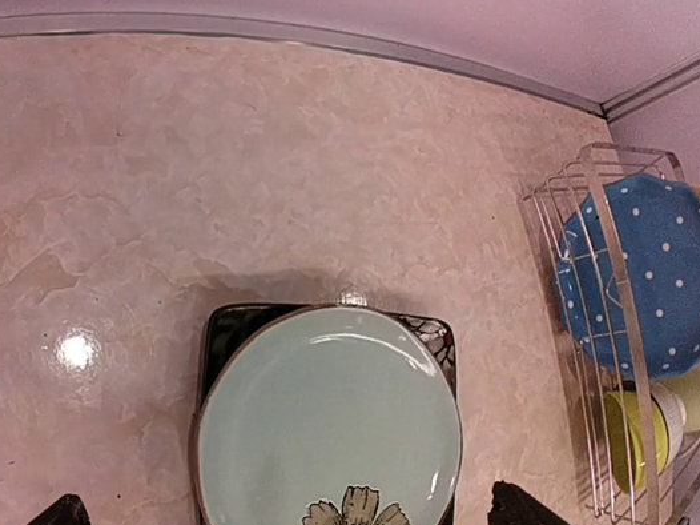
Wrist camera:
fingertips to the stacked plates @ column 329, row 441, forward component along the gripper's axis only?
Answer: 16.4 cm
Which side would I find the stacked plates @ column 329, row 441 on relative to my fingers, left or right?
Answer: right
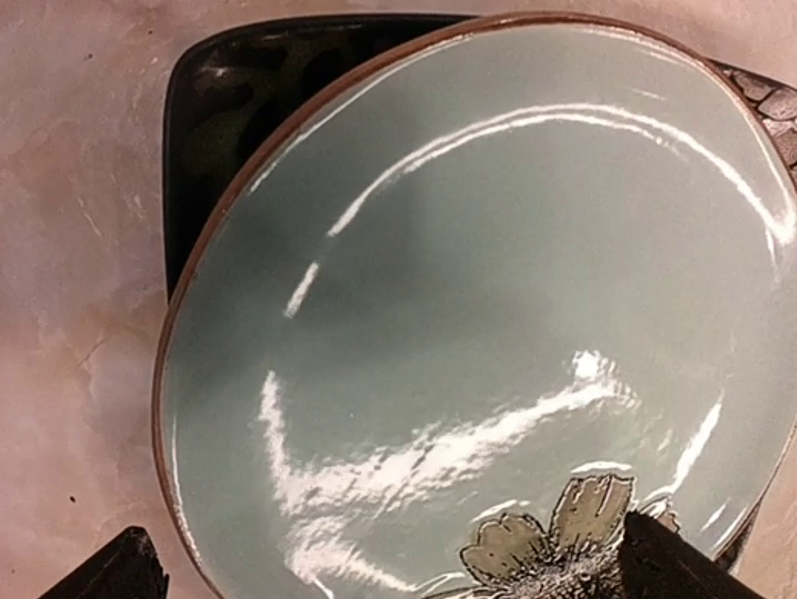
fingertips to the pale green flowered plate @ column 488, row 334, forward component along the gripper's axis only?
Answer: 4.7 cm
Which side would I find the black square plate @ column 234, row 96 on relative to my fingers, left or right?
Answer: left
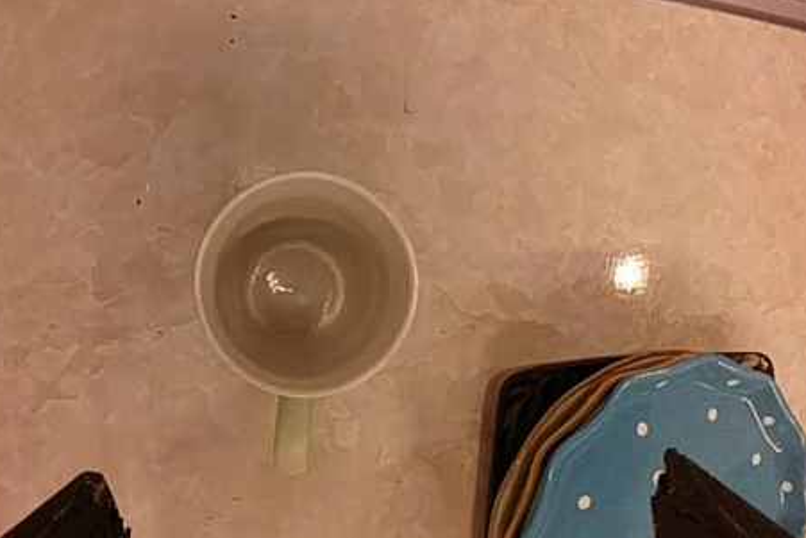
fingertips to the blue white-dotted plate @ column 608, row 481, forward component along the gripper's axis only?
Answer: 12.0 cm
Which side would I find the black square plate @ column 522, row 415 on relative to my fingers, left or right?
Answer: right
